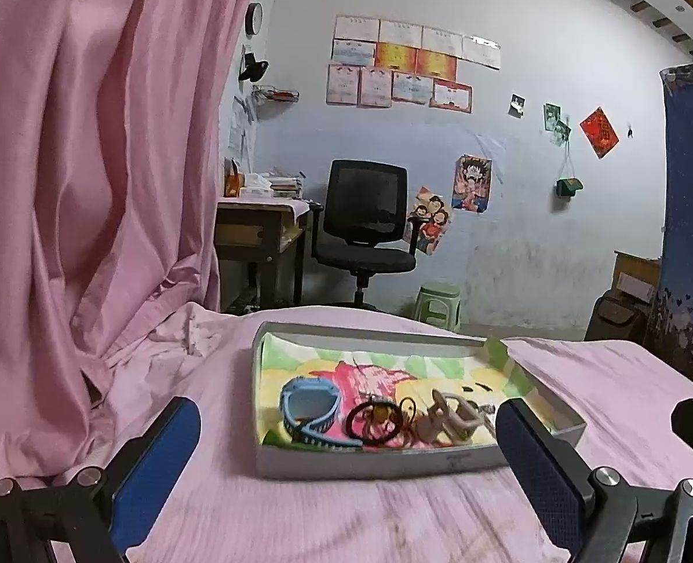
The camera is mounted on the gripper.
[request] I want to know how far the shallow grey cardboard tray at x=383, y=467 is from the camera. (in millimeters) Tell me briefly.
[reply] 250 mm from the camera.
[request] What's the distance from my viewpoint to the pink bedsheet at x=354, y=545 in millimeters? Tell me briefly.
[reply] Depth: 177 mm.
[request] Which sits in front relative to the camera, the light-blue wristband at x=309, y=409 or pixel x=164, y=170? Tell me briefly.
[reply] The light-blue wristband at x=309, y=409 is the nearer one.
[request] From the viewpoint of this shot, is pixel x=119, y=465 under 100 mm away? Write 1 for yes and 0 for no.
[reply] 1
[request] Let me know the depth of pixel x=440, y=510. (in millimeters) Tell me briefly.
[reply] Around 217 mm.
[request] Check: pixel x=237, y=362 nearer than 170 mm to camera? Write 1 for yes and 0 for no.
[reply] 0
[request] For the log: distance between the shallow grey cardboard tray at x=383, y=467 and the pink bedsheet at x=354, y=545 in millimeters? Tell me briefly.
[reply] ~79 mm
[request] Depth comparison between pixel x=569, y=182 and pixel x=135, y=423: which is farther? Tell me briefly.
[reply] Pixel x=569, y=182 is further.
